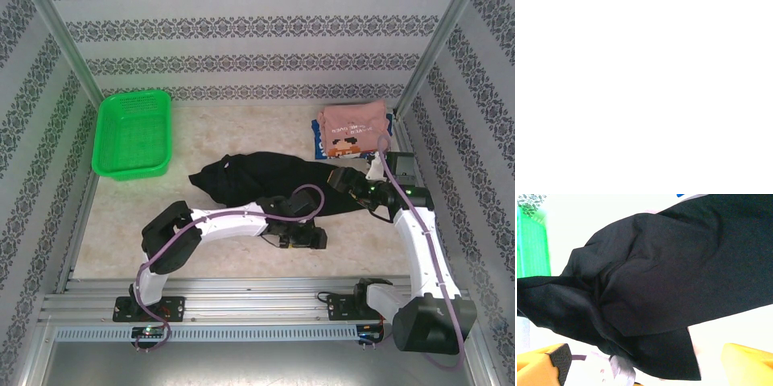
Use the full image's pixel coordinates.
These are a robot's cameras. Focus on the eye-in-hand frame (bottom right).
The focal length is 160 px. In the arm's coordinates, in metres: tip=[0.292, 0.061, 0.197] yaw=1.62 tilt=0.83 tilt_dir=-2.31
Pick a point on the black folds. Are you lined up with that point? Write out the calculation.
Black folds: at (653, 282)
Spot straight below the gripper: (719, 323)
Gap right in the picture: about -0.118 m
Gap up in the picture: about 0.075 m
Picture right, in the arm's axes = (cos(yaw), sin(yaw)) = (cos(1.62), sin(1.62)) = (-0.049, 0.999)
Picture up, in the arm's axes = (-sin(yaw), cos(yaw)) = (-0.999, -0.049)
Move = gap right * picture right + gap up * picture up = -0.118 * (-0.049, 0.999) + 0.075 * (-0.999, -0.049) = (-0.069, -0.122) m
Target = tip + move = (0.292, 0.061) + (-0.069, -0.122) = (0.223, -0.061) m
Length of the move = sqrt((-0.069)^2 + (-0.122)^2) = 0.140 m
Lined up (within 0.02 m)? 0.140 >= 0.02, so no
